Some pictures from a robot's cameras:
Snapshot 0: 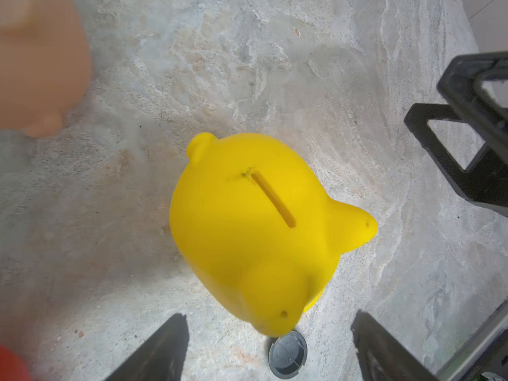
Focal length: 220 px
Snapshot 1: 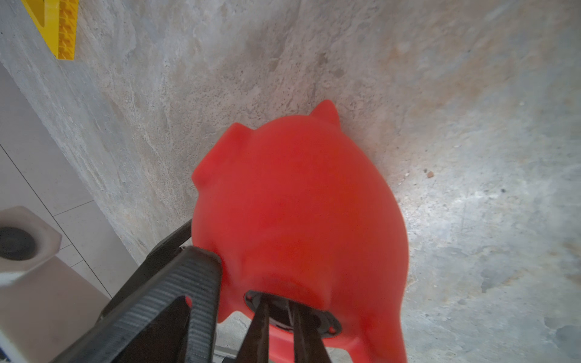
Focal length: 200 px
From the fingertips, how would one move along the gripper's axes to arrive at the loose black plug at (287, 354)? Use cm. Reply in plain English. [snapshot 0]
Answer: 1.4 cm to the right, 11.7 cm down and 5.1 cm forward in the hand's frame.
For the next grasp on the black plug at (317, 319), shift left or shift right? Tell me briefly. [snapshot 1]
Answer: Hmm, right.
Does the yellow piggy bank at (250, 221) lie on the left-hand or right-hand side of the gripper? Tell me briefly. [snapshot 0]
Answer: My answer: left.
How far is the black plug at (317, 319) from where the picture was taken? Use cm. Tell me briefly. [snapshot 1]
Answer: Somewhere near 7.8 cm.
